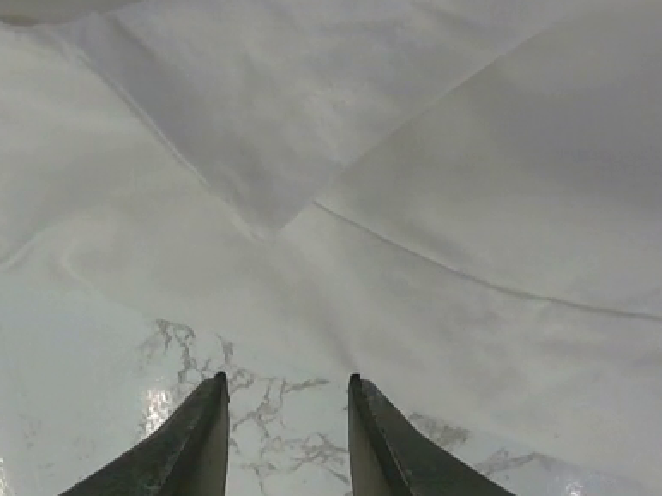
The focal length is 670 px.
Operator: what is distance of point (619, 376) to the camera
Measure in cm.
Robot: 22.9 cm
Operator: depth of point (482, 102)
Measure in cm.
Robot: 20.6 cm
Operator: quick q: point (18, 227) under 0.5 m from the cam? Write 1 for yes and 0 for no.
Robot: 1
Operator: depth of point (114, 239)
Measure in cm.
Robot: 23.4 cm
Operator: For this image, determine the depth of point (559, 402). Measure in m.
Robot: 0.234 m
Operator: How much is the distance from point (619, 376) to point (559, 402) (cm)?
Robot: 2.1 cm
